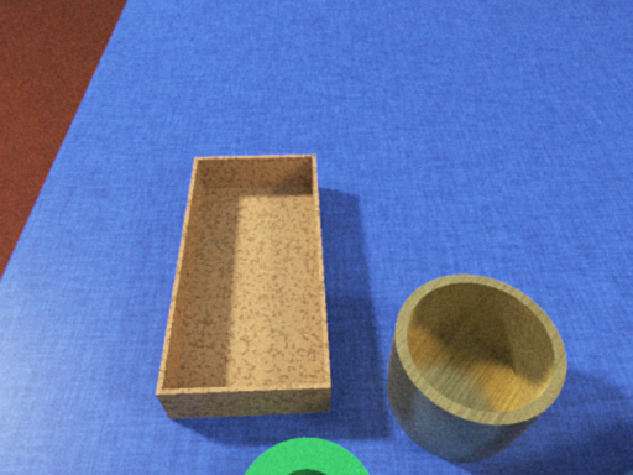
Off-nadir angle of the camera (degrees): 41
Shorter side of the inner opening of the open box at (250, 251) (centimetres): 7.0
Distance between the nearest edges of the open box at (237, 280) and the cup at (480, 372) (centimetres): 2.6
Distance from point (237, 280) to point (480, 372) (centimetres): 13.5
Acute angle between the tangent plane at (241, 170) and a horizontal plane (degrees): 90
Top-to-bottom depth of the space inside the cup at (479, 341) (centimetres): 4.0
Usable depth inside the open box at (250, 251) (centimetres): 2.5
